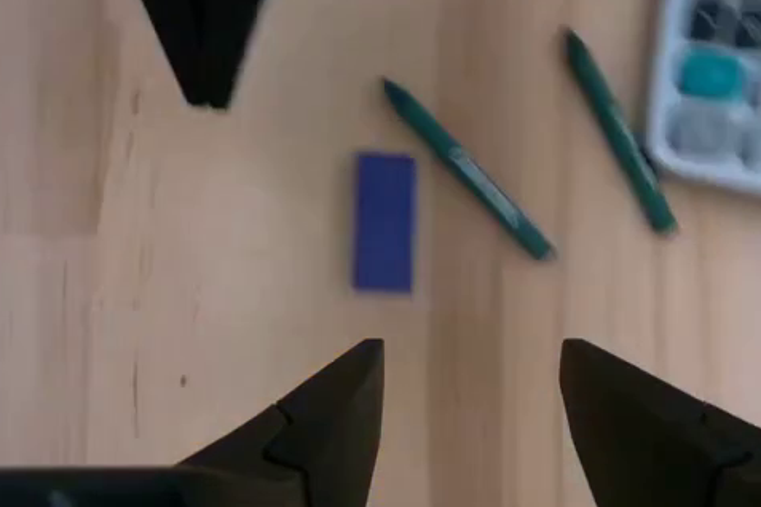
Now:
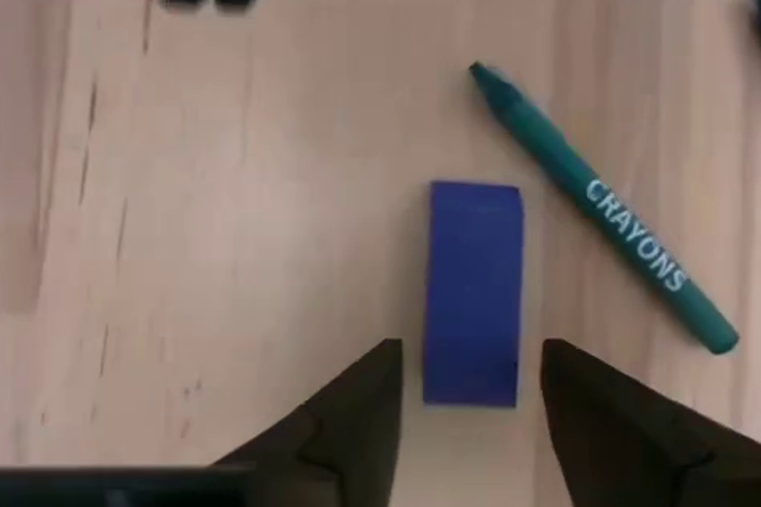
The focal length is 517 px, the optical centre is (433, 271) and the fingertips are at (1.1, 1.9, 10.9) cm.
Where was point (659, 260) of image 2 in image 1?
[500, 199]
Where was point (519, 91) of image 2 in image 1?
[411, 95]
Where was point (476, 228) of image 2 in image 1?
[386, 183]
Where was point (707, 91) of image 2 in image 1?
[535, 97]
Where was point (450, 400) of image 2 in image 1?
[371, 286]
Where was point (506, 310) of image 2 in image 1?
[404, 231]
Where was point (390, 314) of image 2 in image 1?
[330, 236]
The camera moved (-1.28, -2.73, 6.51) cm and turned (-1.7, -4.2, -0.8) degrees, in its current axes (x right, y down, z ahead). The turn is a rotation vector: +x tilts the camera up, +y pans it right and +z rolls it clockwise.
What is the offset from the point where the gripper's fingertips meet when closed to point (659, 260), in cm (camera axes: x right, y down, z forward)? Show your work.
Match in image 1: (500, 199)
Lens distortion: small
Without the rotation = (500, 199) rotated by (1.7, 4.2, 0.8) degrees = (541, 184)
Shift in x = 541 − 659 = -118 px
Pixels from centre = 541 − 433 = 108 px
Depth = (focal length × move right − pixels from centre × move ahead) / shift = (517 × (-1.28) − 108 × 6.51) / (-118) = (-661.76 − 703.08) / (-118) = -1364.84 / (-118) = 11.6 cm
Right of the camera = (x − centre x) × depth / focal length = (659 − 433) × 11.6 / 517 = 5.1 cm
Down from the camera = (y − centre y) × depth / focal length = (260 − 271) × 11.6 / 517 = -0.2 cm
From the fingertips = (right, down, depth) − fingertips = (5.1, -0.2, 11.6) − (1.1, 1.9, 10.9) = (4.0, -2.1, 0.7) cm
Would closing now pinch that exact spot? maybe
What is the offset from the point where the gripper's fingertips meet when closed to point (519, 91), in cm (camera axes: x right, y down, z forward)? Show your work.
Match in image 1: (411, 95)
Lens distortion: small
Without the rotation = (411, 95) rotated by (1.7, 4.2, 0.8) degrees = (451, 78)
Shift in x = 451 − 519 = -68 px
Pixels from centre = 451 − 433 = 18 px
Depth = (focal length × move right − pixels from centre × move ahead) / shift = (517 × (-1.28) − 18 × 6.51) / (-68) = (-661.76 − 117.18) / (-68) = -778.94 / (-68) = 11.5 cm
Right of the camera = (x − centre x) × depth / focal length = (519 − 433) × 11.5 / 517 = 1.9 cm
Down from the camera = (y − centre y) × depth / focal length = (91 − 271) × 11.5 / 517 = -4.0 cm
From the fingertips = (right, down, depth) − fingertips = (1.9, -4.0, 11.5) − (1.1, 1.9, 10.9) = (0.8, -5.9, 0.6) cm
Would closing now pinch that exact spot? no
